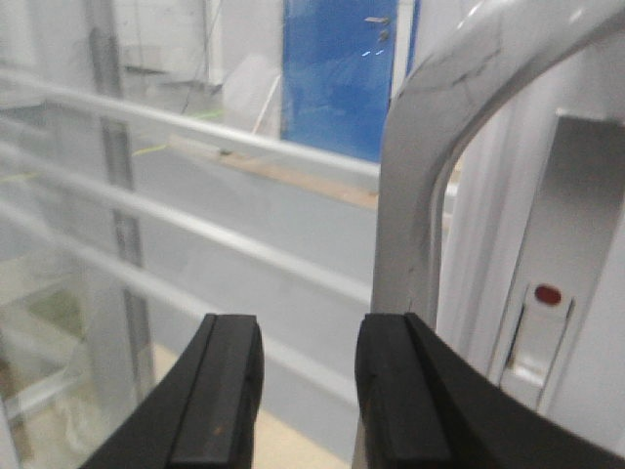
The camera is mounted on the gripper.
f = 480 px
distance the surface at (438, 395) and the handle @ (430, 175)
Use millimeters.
136 mm

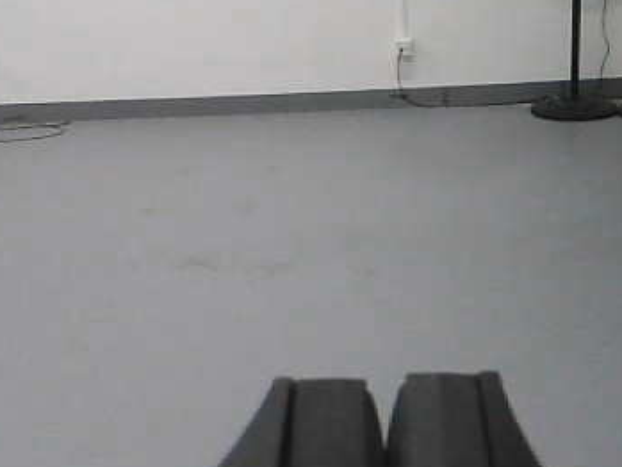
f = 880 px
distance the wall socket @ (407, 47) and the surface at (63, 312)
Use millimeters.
2302 mm

